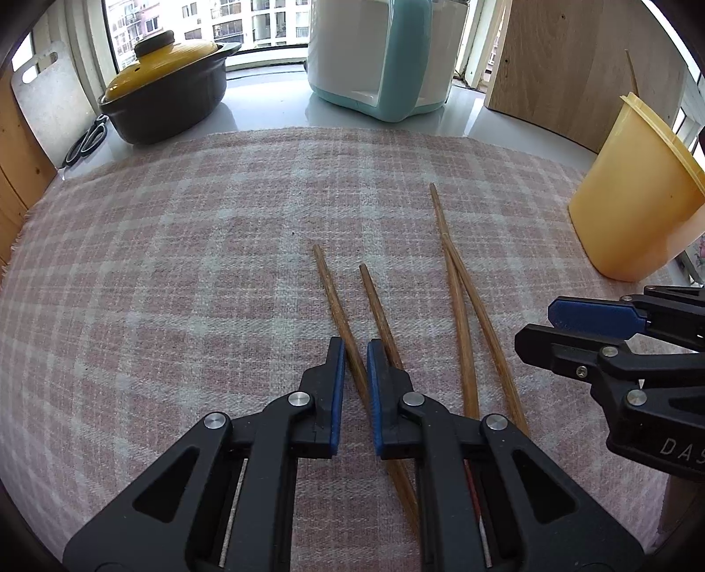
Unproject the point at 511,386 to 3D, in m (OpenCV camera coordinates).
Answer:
(0.084, 0.058, 0.119)

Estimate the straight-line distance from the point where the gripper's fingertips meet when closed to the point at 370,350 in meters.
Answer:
0.022

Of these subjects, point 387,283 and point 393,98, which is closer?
point 387,283

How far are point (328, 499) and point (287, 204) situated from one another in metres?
0.169

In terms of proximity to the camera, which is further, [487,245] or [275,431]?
[487,245]

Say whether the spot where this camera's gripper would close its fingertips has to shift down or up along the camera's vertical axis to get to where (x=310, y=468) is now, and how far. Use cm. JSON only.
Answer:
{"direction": "down", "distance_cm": 5.0}

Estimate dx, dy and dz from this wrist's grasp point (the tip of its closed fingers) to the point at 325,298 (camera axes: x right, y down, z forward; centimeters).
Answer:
(-1.4, -2.4, 0.9)

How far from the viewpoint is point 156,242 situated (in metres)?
0.148

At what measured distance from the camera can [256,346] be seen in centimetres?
12.4

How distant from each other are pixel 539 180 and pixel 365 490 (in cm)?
29.4

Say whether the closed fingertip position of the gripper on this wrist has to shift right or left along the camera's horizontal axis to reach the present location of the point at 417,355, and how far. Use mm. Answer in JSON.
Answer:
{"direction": "right", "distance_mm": 31}

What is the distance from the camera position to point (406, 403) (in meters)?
0.075

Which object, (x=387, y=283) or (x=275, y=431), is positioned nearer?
(x=275, y=431)

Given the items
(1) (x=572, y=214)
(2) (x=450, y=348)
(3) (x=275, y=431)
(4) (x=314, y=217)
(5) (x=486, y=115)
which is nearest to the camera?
(3) (x=275, y=431)

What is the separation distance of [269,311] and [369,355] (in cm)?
5.7

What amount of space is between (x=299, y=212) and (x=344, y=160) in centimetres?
6.3

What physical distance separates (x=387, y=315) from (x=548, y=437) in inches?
4.86

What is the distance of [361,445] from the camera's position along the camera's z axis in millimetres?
105

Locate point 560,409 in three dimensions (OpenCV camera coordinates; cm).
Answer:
(12.3, 7.9, 11.3)

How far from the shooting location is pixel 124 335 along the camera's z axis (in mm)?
116

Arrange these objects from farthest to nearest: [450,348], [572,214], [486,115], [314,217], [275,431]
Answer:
[486,115], [572,214], [314,217], [450,348], [275,431]

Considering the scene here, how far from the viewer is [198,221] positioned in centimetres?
15.9

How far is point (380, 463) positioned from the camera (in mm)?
101

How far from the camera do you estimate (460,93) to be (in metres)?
0.314

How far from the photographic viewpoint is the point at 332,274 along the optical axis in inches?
5.76

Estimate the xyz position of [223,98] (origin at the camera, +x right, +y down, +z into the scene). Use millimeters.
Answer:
(-168, -231, 264)
